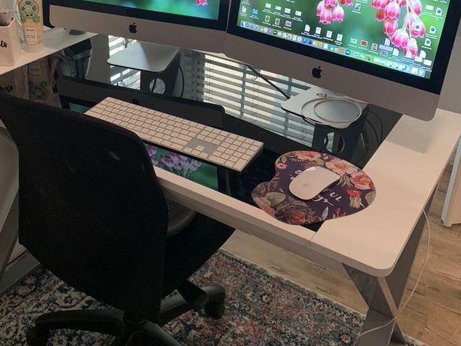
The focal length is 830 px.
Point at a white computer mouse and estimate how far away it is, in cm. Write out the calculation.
Pixel: (312, 182)
Opposite edges: (290, 191), (334, 172)
Size in pixels = √((334 − 290)² + (191 − 172)²) = 48 px
Physical size ≈ 9.8 cm
Distance from the camera = focal length × physical size / size in pixels = 830 × 9.8 / 48 = 169.5 cm
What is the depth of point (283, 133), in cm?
191.0
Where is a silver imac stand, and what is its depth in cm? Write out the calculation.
Pixel: (325, 108)
Opposite edges: (284, 101), (361, 113)
Size in pixels = √((361 − 284)² + (113 − 101)²) = 78 px
Physical size ≈ 19.0 cm
Distance from the camera = focal length × physical size / size in pixels = 830 × 19.0 / 78 = 202.2 cm
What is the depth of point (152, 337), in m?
2.080
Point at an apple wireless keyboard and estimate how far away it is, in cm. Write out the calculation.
Pixel: (180, 133)
Opposite edges: (91, 108), (253, 156)
Size in pixels = √((253 − 91)² + (156 − 108)²) = 169 px
Physical size ≈ 38.2 cm
Distance from the camera = focal length × physical size / size in pixels = 830 × 38.2 / 169 = 187.6 cm
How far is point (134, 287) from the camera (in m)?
1.782
